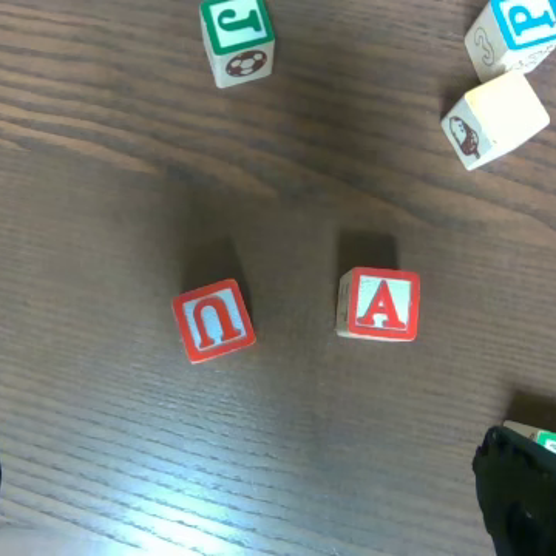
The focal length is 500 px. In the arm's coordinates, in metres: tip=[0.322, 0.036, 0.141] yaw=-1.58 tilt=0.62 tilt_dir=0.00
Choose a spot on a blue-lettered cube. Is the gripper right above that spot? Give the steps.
Blue-lettered cube: at (518, 30)
Going straight down, the gripper lands at: (231, 398)
Error right in the picture ≈ 0.132 m
Error up in the picture ≈ 0.172 m
Picture right, in the arm's axes = (cos(yaw), sin(yaw)) = (cos(-1.58), sin(-1.58)) = (-0.009, -1.000)
Picture up, in the arm's axes = (-sin(yaw), cos(yaw)) = (1.000, -0.009)
Move = error right · picture right + error up · picture up = 0.132 · (-0.009, -1.000) + 0.172 · (1.000, -0.009) = (0.171, -0.134) m
New position = tip + move = (0.322, 0.036) + (0.171, -0.134) = (0.493, -0.098) m
Distance to move = √(0.171² + (-0.134)²) = 0.217 m
Lined up (within 0.02 m)? 0.217 ≥ 0.02, so no
